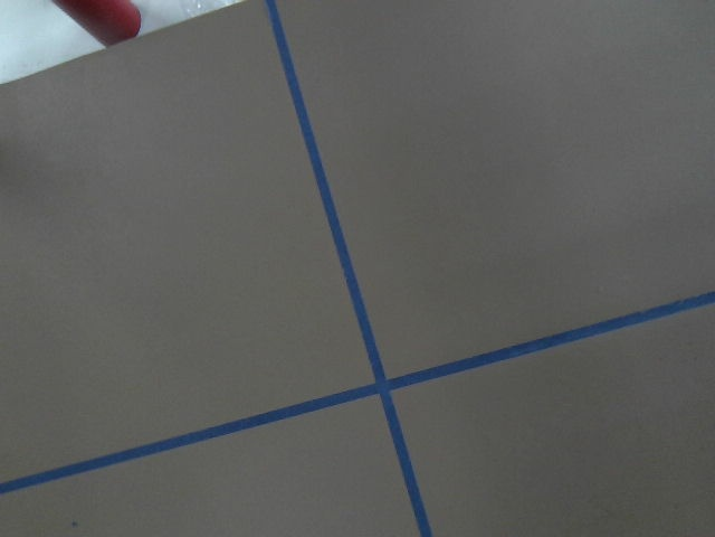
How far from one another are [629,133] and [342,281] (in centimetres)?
27.1

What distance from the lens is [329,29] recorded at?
0.462 metres

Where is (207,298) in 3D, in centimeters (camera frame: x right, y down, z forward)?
(-13.4, 2.4, 46.0)

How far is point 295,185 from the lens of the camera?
45.8cm

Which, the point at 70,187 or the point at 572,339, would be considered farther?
the point at 70,187

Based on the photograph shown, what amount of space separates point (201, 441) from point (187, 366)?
0.066 m

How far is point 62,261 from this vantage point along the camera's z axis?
0.475m

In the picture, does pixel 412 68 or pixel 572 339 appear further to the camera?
pixel 412 68

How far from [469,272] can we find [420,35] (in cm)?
21.1

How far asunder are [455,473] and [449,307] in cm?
13.9

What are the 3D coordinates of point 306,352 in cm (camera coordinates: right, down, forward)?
(-4.5, 7.1, 45.0)

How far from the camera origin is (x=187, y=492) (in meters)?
0.454

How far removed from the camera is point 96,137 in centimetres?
47.7

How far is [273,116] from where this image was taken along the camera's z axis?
18.21 inches

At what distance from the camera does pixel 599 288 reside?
43.2cm

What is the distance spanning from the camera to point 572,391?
429mm

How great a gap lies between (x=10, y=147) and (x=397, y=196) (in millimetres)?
361

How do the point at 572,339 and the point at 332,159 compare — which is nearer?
the point at 572,339

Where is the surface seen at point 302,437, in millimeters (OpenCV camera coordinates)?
(-48, 143, 447)

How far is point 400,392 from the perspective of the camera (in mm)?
440

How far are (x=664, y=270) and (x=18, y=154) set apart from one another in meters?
0.579
